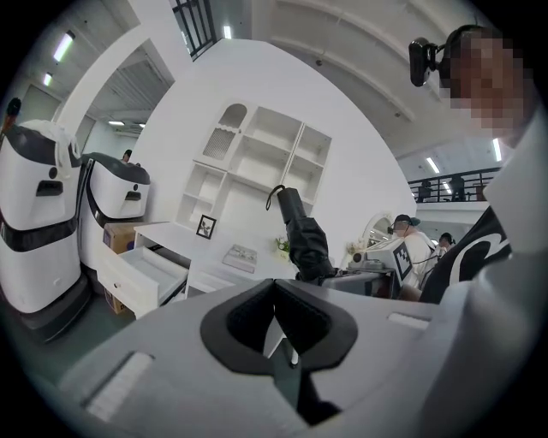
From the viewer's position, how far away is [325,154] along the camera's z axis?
1041 millimetres

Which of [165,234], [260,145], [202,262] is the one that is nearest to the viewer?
[202,262]

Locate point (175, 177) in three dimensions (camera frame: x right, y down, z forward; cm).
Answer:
(-100.4, -40.3, 108.4)

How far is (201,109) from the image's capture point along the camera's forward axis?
108.0cm

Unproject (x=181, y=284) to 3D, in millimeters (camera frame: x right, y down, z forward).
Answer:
(-475, 346, 535)

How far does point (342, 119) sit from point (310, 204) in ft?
4.325

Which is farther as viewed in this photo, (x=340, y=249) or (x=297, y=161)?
(x=340, y=249)

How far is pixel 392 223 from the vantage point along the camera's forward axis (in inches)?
53.75

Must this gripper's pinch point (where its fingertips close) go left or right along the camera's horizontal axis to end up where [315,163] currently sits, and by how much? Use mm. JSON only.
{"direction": "right", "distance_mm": 326}

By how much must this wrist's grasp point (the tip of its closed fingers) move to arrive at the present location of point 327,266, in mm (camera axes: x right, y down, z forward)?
(62, 12, 49)

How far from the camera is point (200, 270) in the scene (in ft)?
1.829

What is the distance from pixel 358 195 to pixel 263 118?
1.307 m

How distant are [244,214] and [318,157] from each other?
0.927 meters

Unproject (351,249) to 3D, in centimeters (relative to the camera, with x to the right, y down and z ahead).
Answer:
(86.2, 36.1, 130.3)

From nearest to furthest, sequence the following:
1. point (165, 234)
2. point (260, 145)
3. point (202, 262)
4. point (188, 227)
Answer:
point (202, 262) → point (165, 234) → point (188, 227) → point (260, 145)

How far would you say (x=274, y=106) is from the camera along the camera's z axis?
1.187m

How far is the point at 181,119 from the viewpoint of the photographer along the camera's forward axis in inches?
41.75

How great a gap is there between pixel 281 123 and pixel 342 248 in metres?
1.438

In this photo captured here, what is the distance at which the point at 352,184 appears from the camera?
4.316 ft

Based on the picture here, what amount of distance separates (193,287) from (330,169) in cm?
153.1

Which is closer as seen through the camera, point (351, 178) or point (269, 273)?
point (269, 273)

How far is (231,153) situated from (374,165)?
5.556 ft

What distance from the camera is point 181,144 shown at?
107.5 centimetres

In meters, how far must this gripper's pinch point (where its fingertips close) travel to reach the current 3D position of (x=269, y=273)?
0.649

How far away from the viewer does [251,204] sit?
1173mm

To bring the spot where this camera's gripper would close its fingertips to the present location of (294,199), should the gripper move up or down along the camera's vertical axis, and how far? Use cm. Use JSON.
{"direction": "up", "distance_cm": 8.1}

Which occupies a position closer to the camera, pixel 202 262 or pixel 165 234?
pixel 202 262
